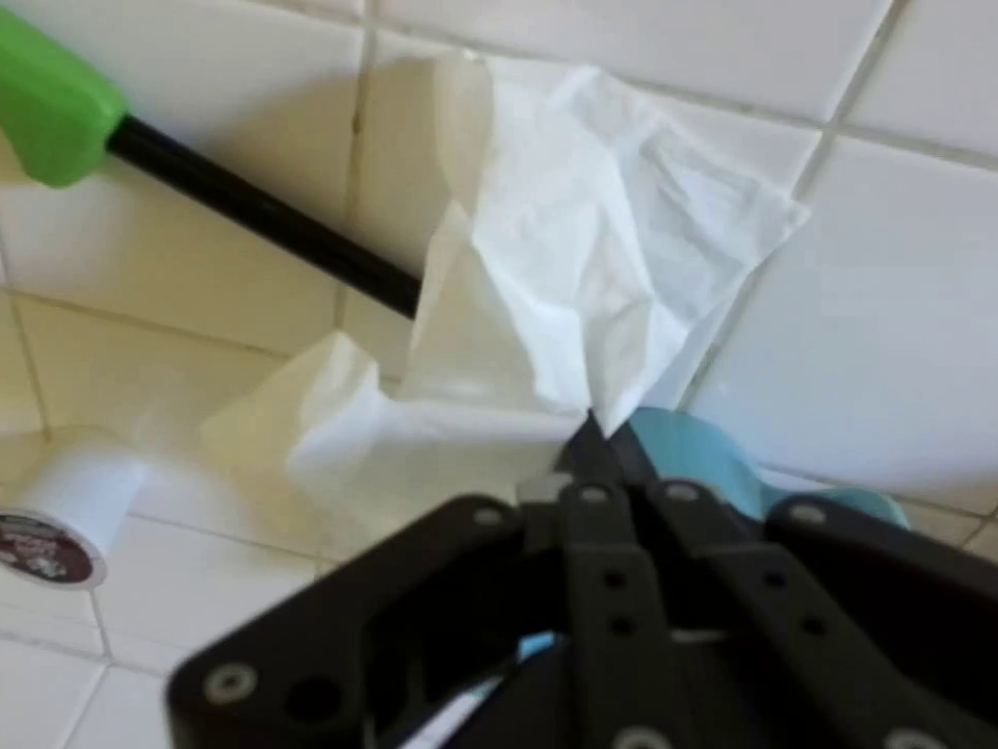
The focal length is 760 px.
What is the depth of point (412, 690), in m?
0.105
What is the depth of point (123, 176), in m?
0.220
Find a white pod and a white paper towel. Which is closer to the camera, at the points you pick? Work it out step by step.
White pod: at (46, 534), depth ≈ 26.9 cm
White paper towel: at (605, 230), depth ≈ 16.5 cm
Compare the depths: 16.5 < 26.9
Closer to the camera: white paper towel
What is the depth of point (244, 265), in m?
0.235
